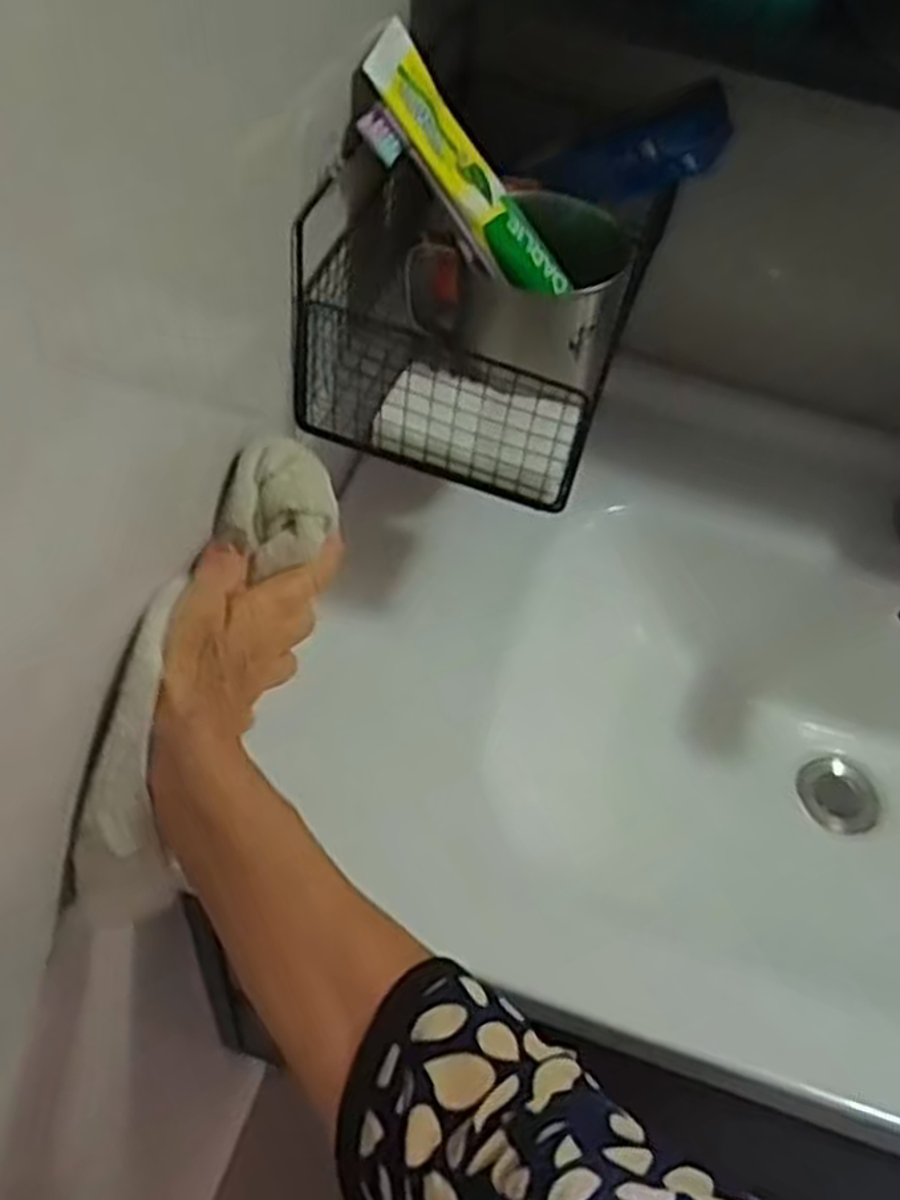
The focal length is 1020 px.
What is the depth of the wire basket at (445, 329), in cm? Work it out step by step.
Edges: (289, 236), (662, 236)
Real size ~ 19.4 cm
Size in the image = 662 - 289 = 373 px
Depth = focal length * real size / size in the image = 1020 * 19.4 / 373 = 53.1 cm
